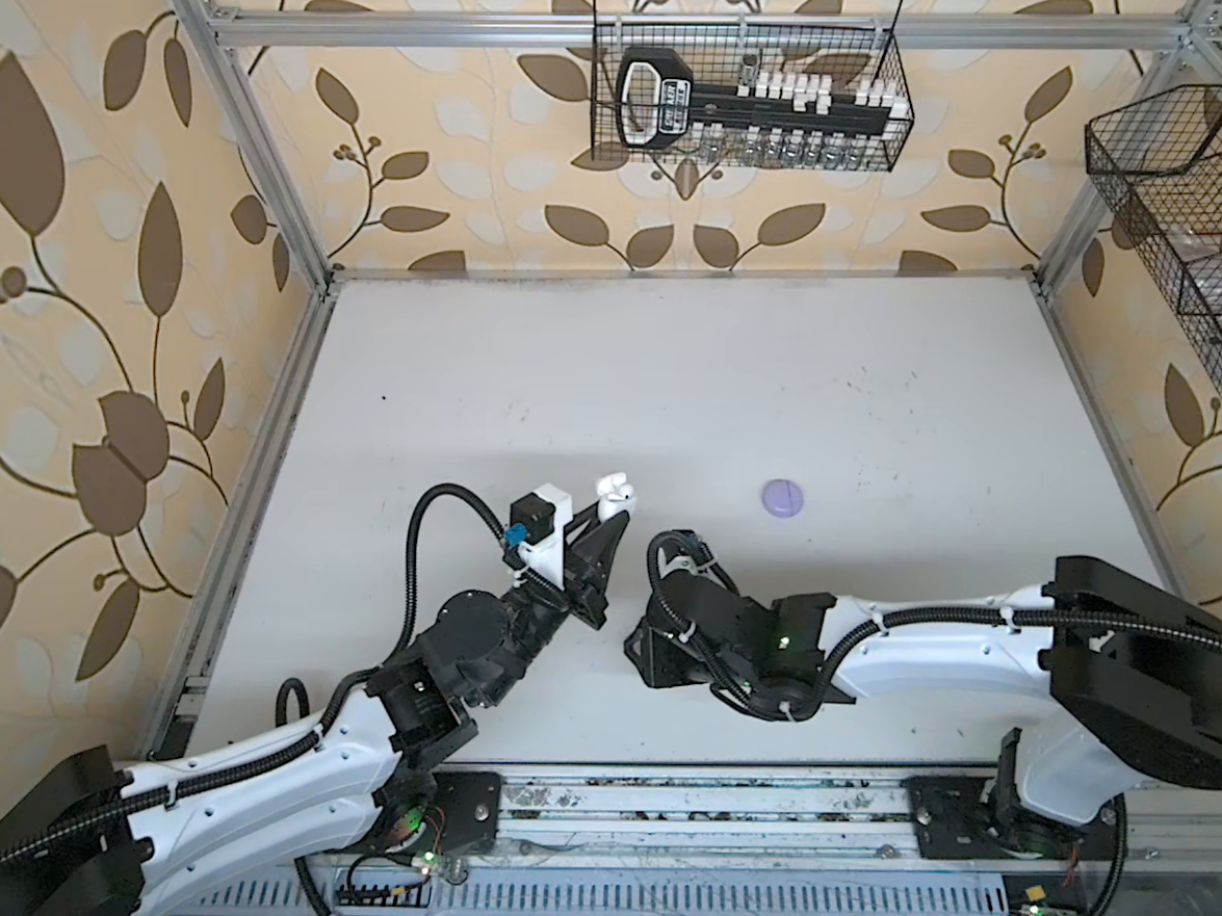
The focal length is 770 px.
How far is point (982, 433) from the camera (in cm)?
104.7
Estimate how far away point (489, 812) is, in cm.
74.7
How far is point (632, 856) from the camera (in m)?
0.731
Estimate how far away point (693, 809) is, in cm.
76.1
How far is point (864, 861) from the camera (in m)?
0.733
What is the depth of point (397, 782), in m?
0.602
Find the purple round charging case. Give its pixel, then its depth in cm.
(784, 498), 96.4 cm
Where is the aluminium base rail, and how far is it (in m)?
(548, 820), 0.763 m
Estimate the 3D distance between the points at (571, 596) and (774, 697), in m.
0.184
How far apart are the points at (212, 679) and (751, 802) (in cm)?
59.8
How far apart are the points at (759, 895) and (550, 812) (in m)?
0.212
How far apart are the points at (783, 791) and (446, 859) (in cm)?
33.4
